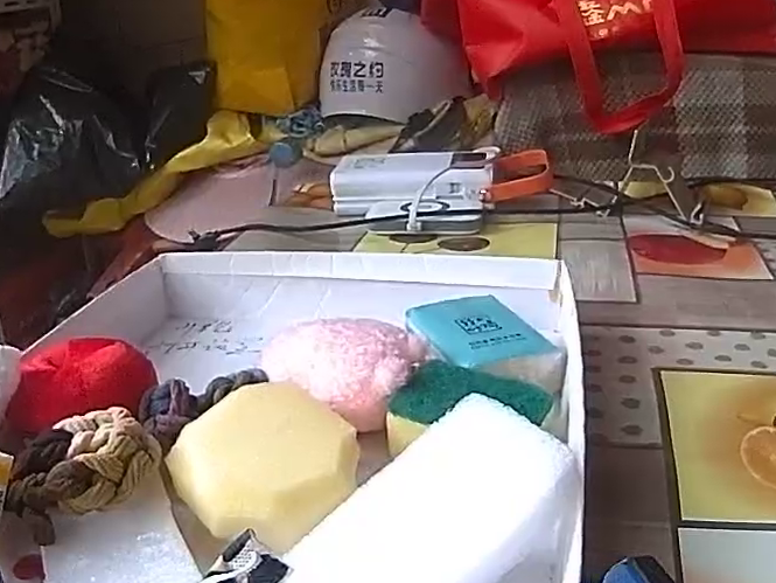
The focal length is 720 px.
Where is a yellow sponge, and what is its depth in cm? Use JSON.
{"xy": [267, 458], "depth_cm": 24.0}
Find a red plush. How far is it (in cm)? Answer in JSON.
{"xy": [86, 374], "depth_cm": 28.5}
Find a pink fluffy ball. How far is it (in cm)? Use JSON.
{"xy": [352, 363], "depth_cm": 28.4}
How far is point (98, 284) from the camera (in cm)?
102.3
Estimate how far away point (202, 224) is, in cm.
93.7
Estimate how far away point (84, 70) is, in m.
1.008
